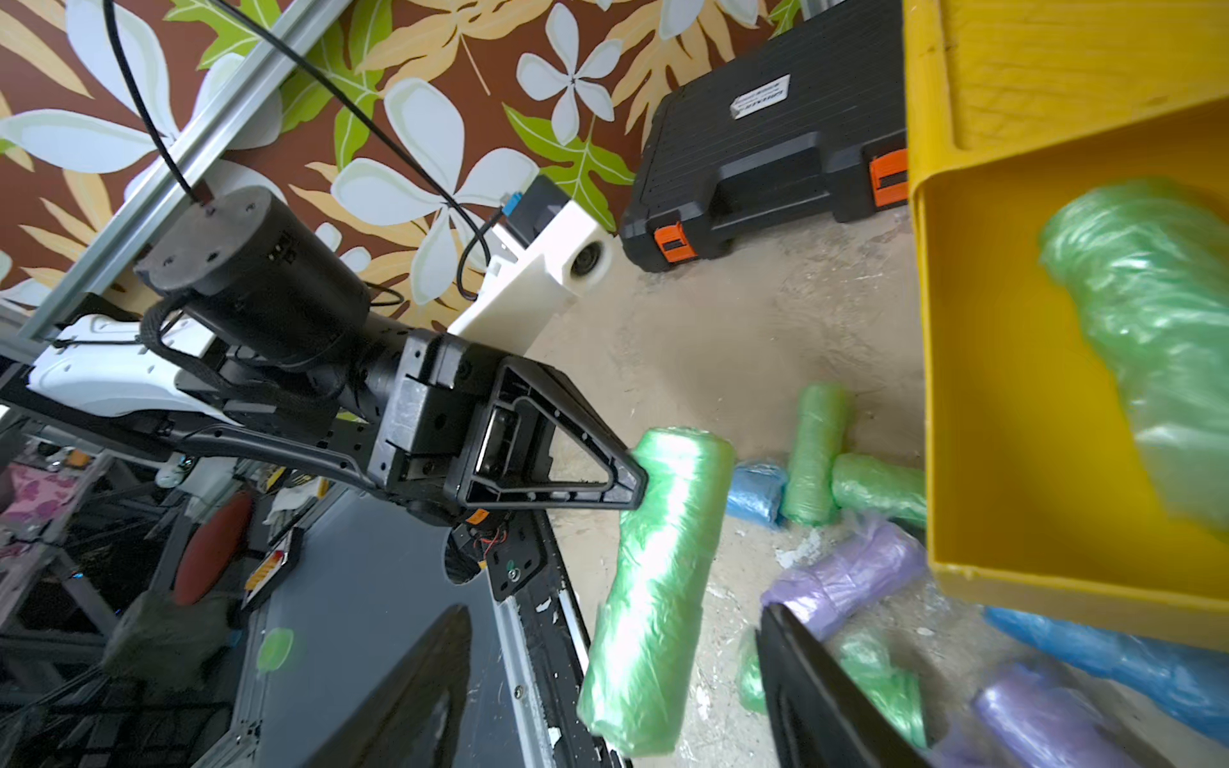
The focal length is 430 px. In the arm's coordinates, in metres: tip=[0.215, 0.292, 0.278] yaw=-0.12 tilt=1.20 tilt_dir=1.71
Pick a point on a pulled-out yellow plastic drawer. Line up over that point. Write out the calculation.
Pulled-out yellow plastic drawer: at (1064, 97)
Spot straight below the gripper: (845, 705)
Offset right in the picture ≈ 0.151 m
Offset up in the picture ≈ 0.143 m
Picture right, in the arm's axes = (cos(yaw), sin(yaw)) = (cos(-0.12), sin(-0.12)) = (0.993, -0.120)
Picture up, in the arm's axes = (-sin(yaw), cos(yaw)) = (0.120, 0.993)
Move = offset right · picture right + offset up · picture up = 0.151 · (0.993, -0.120) + 0.143 · (0.120, 0.993) = (0.167, 0.124) m
Target = tip + move = (0.215, 0.292) + (0.167, 0.124) = (0.382, 0.416) m
Distance to move = √(0.167² + 0.124²) = 0.208 m
Lined up before the move (within 0.02 m)? 0.208 ≥ 0.02, so no
